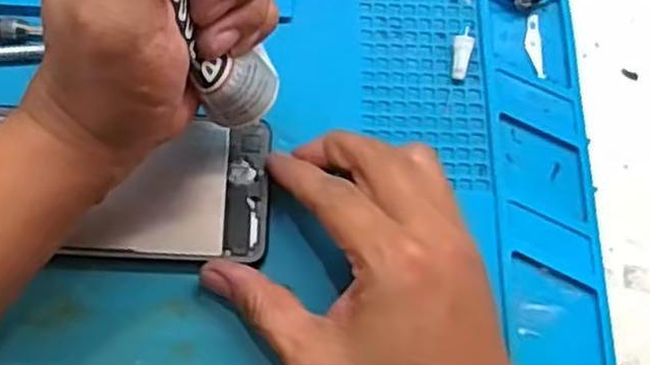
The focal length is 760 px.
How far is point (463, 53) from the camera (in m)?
0.387
